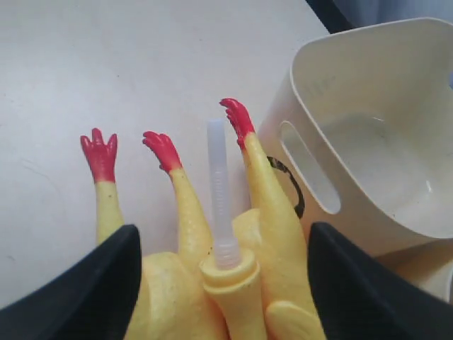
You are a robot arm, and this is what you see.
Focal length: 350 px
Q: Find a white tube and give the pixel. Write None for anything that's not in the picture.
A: (218, 184)
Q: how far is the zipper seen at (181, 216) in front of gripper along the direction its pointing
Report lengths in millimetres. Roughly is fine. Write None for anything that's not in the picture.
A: None
